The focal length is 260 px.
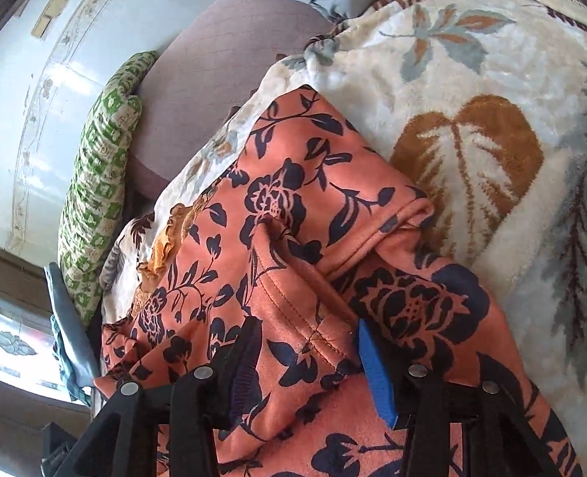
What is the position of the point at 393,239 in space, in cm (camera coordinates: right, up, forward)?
(4.8, 0.0, 11.8)

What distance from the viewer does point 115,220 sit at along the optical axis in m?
0.466

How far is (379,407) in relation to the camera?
67 mm

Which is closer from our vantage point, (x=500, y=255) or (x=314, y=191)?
(x=500, y=255)

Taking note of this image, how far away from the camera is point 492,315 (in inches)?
2.76

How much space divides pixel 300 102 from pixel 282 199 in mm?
91

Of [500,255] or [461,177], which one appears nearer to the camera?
[500,255]

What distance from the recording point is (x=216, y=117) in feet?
1.355

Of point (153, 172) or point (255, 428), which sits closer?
point (255, 428)

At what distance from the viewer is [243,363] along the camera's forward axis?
85 millimetres

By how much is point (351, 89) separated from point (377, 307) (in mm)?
200

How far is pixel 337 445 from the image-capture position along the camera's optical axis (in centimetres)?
8.4

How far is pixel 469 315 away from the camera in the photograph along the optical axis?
0.078 meters

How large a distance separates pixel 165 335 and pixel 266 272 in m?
0.181

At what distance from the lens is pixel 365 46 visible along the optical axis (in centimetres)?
22.9

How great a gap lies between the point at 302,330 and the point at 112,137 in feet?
1.581

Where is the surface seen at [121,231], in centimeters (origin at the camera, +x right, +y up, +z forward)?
(-39.2, 2.2, 49.6)

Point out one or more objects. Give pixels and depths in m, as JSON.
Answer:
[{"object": "green pillow", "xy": [99, 169], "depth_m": 0.383}, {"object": "stitched sleeve cuff", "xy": [301, 304], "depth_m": 0.114}, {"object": "blanket", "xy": [490, 94], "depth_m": 0.120}]
